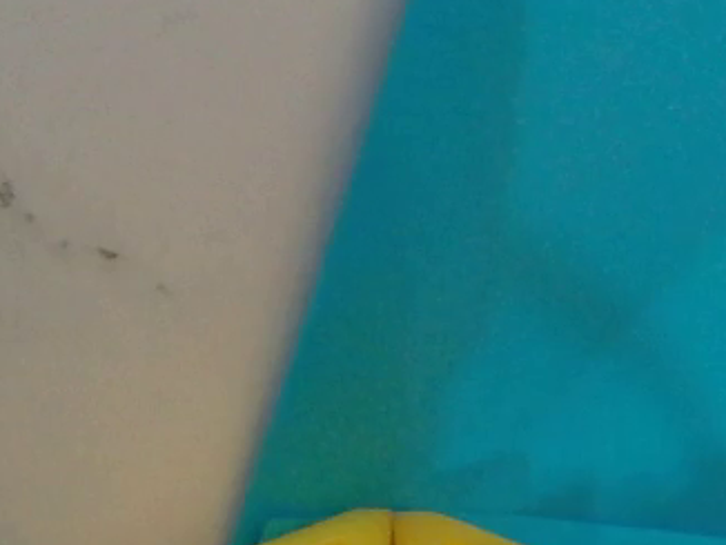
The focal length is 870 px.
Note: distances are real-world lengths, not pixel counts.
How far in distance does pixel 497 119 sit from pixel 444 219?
1.2 cm

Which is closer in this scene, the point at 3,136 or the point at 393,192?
the point at 3,136

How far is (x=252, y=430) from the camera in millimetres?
81

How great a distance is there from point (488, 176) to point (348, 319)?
0.074ft

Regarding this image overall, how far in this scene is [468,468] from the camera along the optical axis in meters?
0.099

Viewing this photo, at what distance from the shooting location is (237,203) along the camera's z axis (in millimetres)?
76

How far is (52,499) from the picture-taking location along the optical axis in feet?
0.229

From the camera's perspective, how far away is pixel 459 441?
97 millimetres

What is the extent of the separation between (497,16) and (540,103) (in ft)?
0.037

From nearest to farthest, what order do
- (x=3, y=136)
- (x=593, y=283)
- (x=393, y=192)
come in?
(x=3, y=136)
(x=393, y=192)
(x=593, y=283)

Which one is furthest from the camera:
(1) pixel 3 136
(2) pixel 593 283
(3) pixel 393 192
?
(2) pixel 593 283

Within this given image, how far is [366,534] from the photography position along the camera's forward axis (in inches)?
3.22

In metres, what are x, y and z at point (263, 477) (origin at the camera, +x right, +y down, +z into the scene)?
(-0.009, 0.019, 0.082)

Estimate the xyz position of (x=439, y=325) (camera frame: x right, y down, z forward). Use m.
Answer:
(0.008, 0.006, 0.092)

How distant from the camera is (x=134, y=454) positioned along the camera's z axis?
74 mm

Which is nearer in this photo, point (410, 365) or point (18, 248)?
point (18, 248)

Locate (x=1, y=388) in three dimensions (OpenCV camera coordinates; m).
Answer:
(-0.027, 0.009, 0.066)

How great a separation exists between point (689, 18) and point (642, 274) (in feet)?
0.110

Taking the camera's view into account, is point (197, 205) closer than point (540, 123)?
Yes

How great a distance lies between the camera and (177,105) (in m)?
0.071

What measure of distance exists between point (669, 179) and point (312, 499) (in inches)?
2.53

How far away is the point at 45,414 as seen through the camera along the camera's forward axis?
0.224 feet

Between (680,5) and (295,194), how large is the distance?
61 mm
